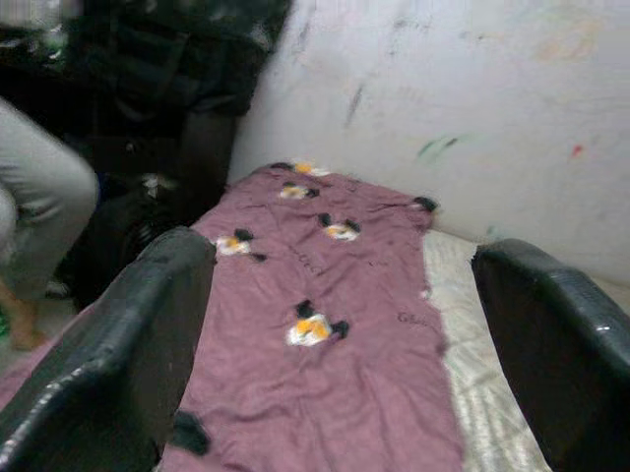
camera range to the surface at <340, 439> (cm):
50
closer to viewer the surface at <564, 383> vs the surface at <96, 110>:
surface at <564, 383>
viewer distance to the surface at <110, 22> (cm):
95
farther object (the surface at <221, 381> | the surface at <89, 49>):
surface at <89, 49>
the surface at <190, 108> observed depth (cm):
100
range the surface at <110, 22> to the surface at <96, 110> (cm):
23
